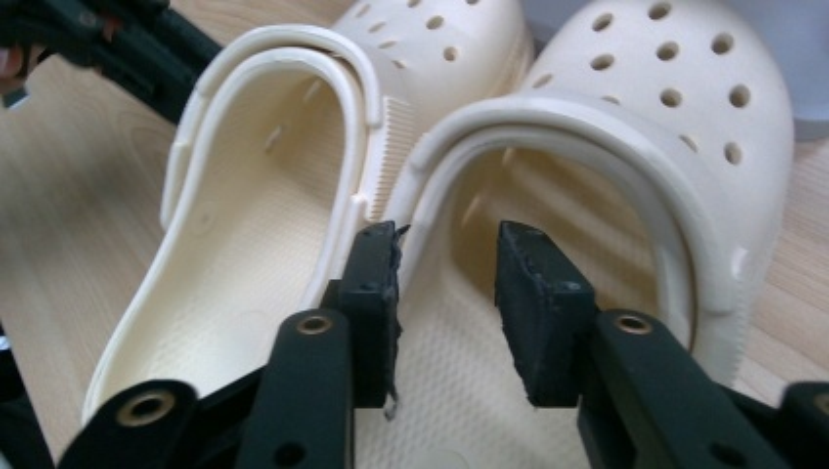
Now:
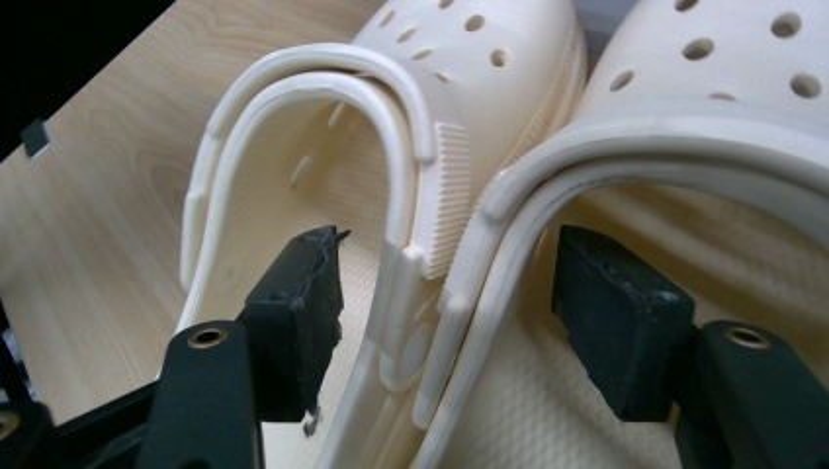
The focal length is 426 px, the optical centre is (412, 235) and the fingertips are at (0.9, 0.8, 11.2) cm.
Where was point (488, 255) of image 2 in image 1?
[412, 199]
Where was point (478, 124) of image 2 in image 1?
[424, 105]
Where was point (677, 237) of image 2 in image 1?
[585, 215]
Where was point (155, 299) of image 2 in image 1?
[128, 247]
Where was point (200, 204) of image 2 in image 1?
[184, 152]
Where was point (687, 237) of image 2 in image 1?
[592, 216]
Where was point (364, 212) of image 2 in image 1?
[329, 178]
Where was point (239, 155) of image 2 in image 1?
[223, 112]
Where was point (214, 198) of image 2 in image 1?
[197, 148]
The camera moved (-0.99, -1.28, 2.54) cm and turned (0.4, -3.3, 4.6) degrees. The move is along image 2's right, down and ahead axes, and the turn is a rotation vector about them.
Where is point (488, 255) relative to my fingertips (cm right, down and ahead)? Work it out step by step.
In image 1: (412, 199)
Lens distortion: small
Without the rotation = (412, 199) rotated by (-0.4, 3.3, -4.6) degrees = (434, 201)
Shift in x = 434 - 488 = -54 px
Pixels from centre = 434 - 412 = 22 px
Depth = (focal length * move right - pixels from centre * move ahead) / shift = (426 * (-0.99) - 22 * 2.54) / (-54) = (-421.74 - 55.88) / (-54) = -477.62 / (-54) = 8.8 cm
Right of the camera = (x - centre x) * depth / focal length = (488 - 412) * 8.8 / 426 = 1.6 cm
Down from the camera = (y - centre y) * depth / focal length = (255 - 235) * 8.8 / 426 = 0.4 cm
Offset = (right, down, depth) - fingertips = (1.6, 0.4, 8.8) - (0.9, 0.8, 11.2) = (0.7, -0.4, -2.4) cm
Between the fingers? maybe
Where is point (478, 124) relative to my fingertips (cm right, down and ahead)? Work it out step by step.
In image 1: (424, 105)
Lens distortion: small
Without the rotation = (424, 105) rotated by (-0.4, 3.3, -4.6) degrees = (438, 106)
Shift in x = 438 - 478 = -40 px
Pixels from centre = 438 - 412 = 26 px
Depth = (focal length * move right - pixels from centre * move ahead) / shift = (426 * (-0.99) - 26 * 2.54) / (-40) = (-421.74 - 66.04) / (-40) = -487.78 / (-40) = 12.2 cm
Right of the camera = (x - centre x) * depth / focal length = (478 - 412) * 12.2 / 426 = 1.9 cm
Down from the camera = (y - centre y) * depth / focal length = (124 - 235) * 12.2 / 426 = -3.2 cm
Offset = (right, down, depth) - fingertips = (1.9, -3.2, 12.2) - (0.9, 0.8, 11.2) = (1.0, -4.0, 1.0) cm
Between the fingers? no
